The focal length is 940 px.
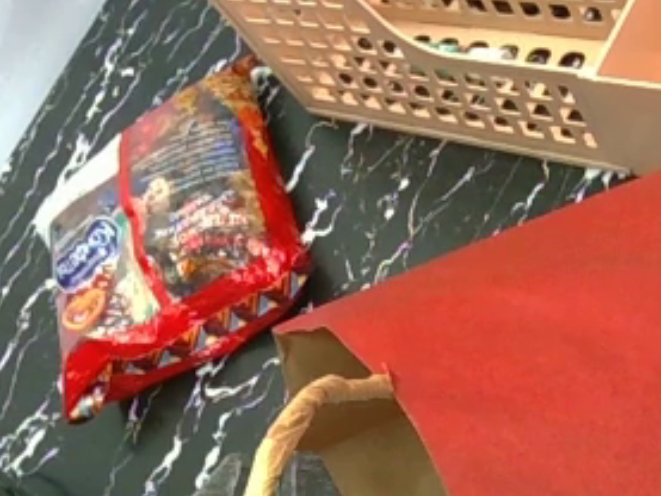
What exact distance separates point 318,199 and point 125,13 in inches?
14.07

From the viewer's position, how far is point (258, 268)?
1.948ft

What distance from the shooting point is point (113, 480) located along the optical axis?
2.048 ft

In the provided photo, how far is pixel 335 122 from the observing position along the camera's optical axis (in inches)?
26.68

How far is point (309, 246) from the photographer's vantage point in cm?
63.2

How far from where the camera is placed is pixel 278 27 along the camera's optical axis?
0.599m

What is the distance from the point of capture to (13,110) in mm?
905

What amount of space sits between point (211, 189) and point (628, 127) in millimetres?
271

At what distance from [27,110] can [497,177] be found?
1.687 ft

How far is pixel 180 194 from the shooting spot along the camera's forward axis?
63.4 centimetres

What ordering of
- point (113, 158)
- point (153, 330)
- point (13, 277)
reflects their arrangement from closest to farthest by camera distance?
point (153, 330) < point (113, 158) < point (13, 277)

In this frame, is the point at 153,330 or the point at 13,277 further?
the point at 13,277

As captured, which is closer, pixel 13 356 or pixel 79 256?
pixel 79 256

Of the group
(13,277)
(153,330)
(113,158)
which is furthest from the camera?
(13,277)

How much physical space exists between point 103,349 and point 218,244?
10.5 cm

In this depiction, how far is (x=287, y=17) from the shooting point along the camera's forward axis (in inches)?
22.90

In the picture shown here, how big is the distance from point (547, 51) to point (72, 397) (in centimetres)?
38.1

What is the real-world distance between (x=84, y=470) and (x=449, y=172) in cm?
32.2

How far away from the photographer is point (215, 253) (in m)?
0.608

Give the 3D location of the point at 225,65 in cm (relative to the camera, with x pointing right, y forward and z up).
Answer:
(-8.5, 77.8, 14.5)

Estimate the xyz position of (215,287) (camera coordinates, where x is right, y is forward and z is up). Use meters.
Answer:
(-0.074, 0.604, -0.026)

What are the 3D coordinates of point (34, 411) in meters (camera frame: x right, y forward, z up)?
(-0.225, 0.701, -0.124)
